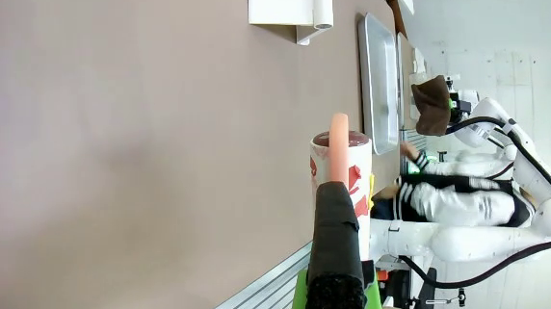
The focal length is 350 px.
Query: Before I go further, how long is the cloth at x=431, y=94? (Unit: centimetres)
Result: 14.3 cm
